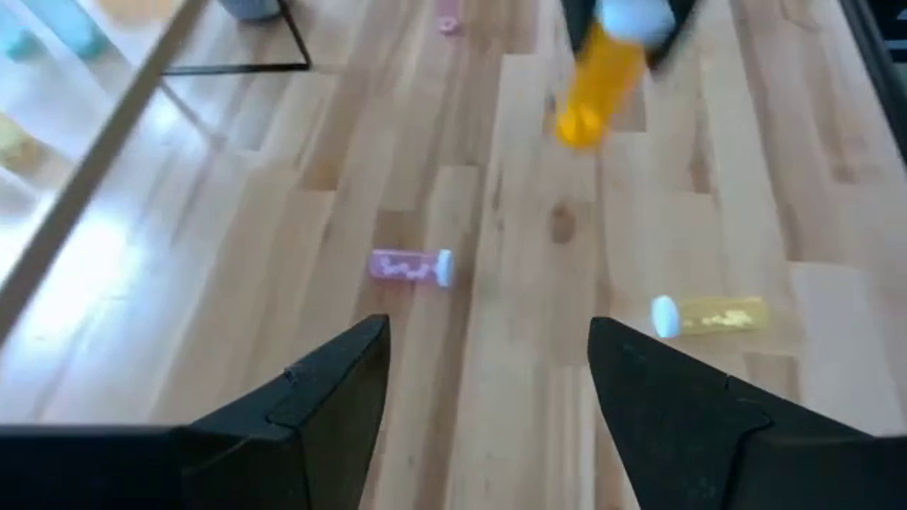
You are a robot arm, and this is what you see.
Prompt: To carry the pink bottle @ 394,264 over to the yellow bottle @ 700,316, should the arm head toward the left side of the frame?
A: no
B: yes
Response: A

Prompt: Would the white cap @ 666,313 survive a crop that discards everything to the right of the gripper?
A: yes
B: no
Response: B

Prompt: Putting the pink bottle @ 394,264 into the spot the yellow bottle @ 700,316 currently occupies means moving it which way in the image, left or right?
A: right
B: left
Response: A

